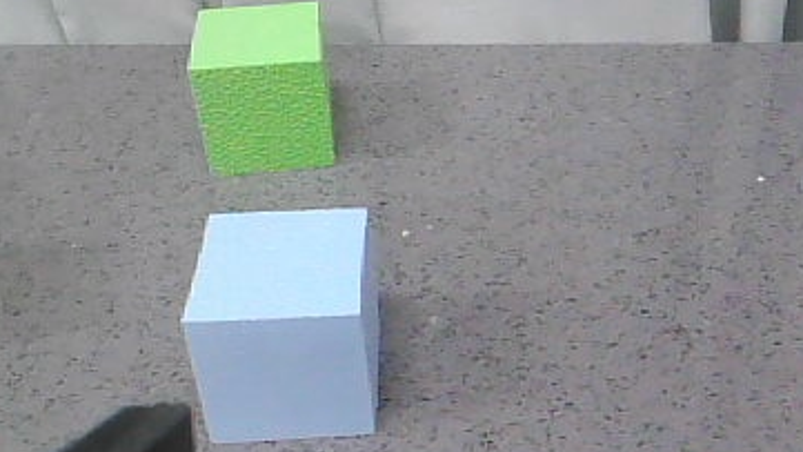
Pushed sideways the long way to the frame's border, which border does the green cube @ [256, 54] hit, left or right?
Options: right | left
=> right
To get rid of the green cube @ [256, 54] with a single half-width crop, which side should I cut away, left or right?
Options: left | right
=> left
